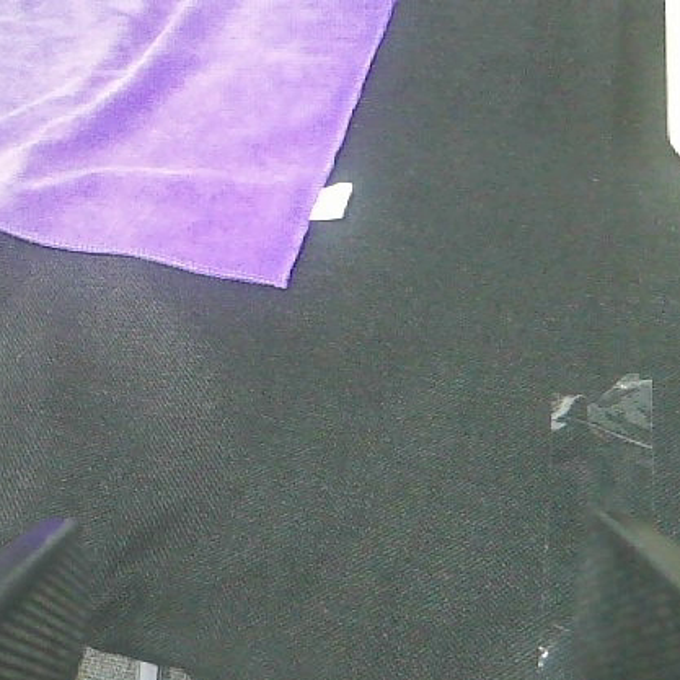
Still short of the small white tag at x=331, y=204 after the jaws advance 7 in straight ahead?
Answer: Yes.
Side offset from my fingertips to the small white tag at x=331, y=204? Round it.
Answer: Right by 1 cm.
